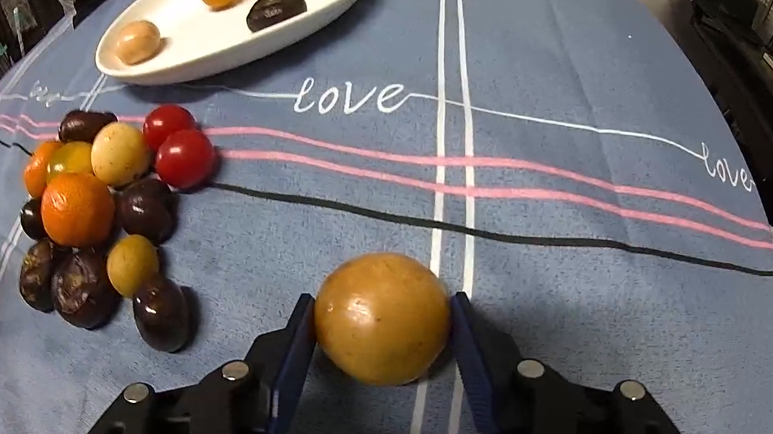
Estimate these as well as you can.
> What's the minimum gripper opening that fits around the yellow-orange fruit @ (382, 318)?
Somewhere near 1.7 in.
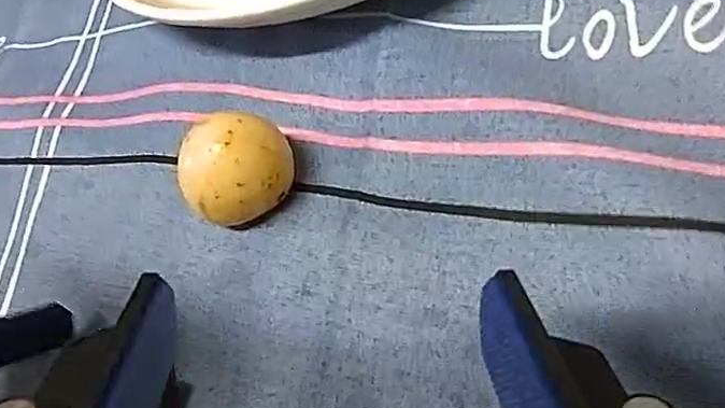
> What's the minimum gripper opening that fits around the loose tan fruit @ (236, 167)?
Somewhere near 1.5 in.
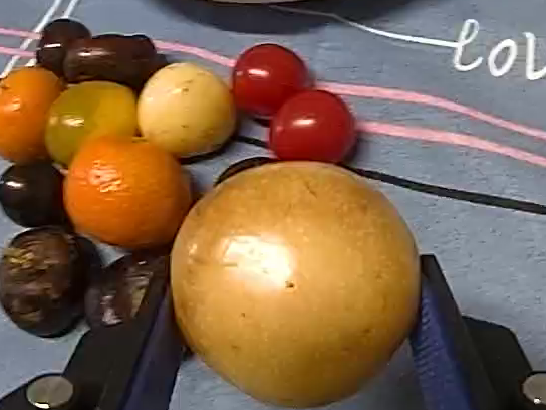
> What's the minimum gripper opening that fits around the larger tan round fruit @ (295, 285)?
Somewhere near 1.8 in.
